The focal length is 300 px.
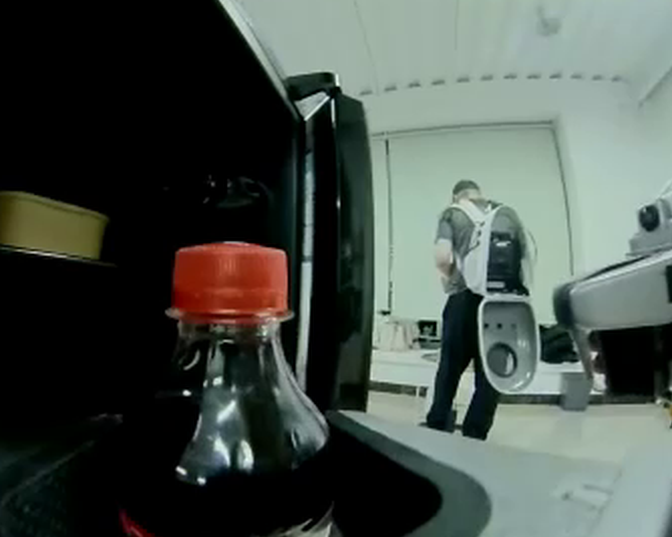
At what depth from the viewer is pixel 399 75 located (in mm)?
2819

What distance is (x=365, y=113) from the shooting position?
292mm

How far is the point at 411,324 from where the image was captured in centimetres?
303.5

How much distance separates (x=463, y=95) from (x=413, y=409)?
299.8 centimetres

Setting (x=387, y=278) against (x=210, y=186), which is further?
(x=387, y=278)

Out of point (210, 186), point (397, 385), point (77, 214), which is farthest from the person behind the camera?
point (397, 385)

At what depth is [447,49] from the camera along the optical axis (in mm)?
2460

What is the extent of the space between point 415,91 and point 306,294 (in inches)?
136.51

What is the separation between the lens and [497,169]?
3.12m

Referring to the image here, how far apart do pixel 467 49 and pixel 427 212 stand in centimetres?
158.1

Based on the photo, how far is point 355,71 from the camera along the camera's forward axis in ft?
8.92

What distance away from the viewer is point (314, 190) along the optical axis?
0.28 meters

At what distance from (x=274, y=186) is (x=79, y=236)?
0.559ft

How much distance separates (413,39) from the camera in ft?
7.62

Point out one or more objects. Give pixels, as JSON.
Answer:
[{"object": "backpack", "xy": [506, 256]}, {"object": "soda bottle", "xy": [230, 479]}]

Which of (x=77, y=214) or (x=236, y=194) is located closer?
(x=77, y=214)

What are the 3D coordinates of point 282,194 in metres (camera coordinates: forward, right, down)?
(0.255, -0.044, -0.064)

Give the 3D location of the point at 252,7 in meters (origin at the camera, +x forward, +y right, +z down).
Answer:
(1.774, -0.461, -1.945)
